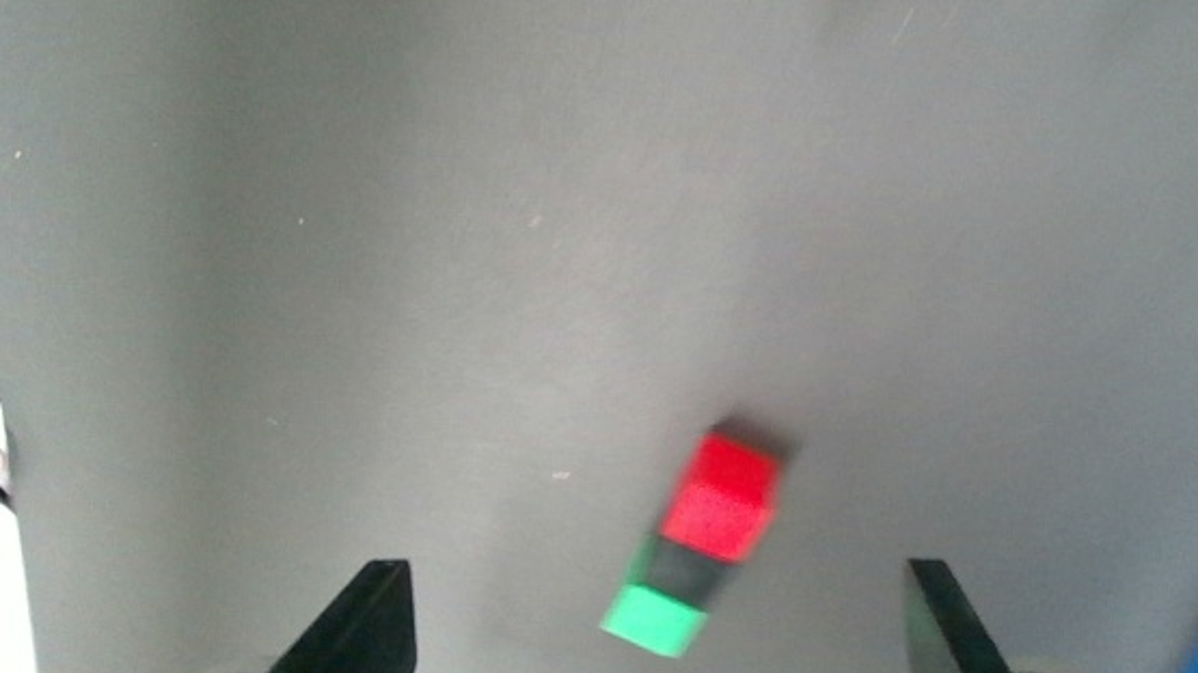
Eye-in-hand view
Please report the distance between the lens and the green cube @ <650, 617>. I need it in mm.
Close to 402 millimetres.
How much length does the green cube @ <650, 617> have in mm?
Around 42 millimetres, longest side.
